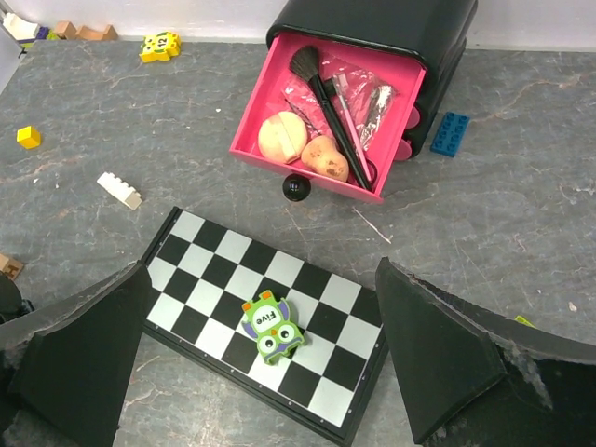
> Advance the TCP 10 inches along its approach direction: would it remain short of the chequered board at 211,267?
no
> Straight-line distance, gripper fingertips to the black brush at 304,62? (Unit: inches)
14.5 inches
> The pink tray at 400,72 closer than 34 inches to the fingertips?
yes
> Which way, and how far, should the hand shift sideways to be centered on the chequered board? (Unit: inches)
2.6 inches to the left
